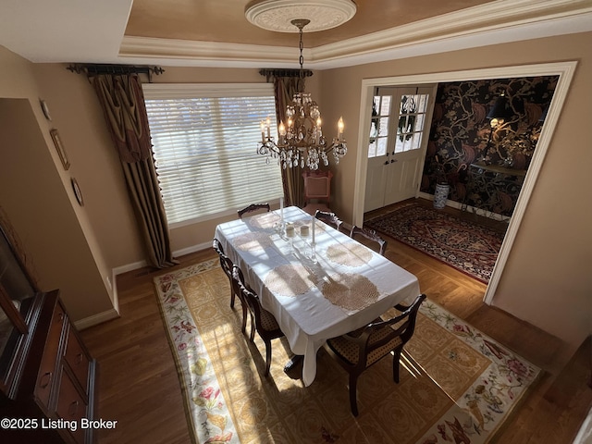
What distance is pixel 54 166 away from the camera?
2.03m

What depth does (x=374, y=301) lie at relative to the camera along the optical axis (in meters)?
1.70

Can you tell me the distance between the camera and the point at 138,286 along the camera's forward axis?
3.07 meters

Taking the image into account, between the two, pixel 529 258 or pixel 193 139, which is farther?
pixel 193 139

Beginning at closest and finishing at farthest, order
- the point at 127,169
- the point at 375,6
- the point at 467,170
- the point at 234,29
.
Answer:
the point at 375,6 < the point at 234,29 < the point at 127,169 < the point at 467,170

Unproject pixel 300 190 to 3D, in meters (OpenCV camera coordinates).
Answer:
(0.07, -0.50, 4.15)

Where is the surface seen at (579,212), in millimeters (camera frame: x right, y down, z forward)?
(2103, -72, 1966)

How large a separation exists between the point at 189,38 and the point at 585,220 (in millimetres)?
3377

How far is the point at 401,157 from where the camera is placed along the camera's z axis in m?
4.73

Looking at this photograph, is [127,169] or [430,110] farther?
[430,110]

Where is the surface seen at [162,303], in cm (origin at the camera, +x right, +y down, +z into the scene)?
(-141, 86, 279)

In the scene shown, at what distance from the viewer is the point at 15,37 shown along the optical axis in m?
1.40

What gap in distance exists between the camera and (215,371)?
209cm

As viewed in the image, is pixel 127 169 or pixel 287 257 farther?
pixel 127 169

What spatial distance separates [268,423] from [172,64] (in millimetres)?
3225

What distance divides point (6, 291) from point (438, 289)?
134 inches

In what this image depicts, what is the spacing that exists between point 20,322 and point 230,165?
8.60ft

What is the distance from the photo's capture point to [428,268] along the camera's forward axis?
127 inches

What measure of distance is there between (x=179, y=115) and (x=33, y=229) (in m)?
1.79

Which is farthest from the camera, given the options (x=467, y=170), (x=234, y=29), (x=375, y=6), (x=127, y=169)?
(x=467, y=170)

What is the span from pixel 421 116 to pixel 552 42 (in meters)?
2.88

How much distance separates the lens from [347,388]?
1940mm

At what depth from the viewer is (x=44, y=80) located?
7.87 feet
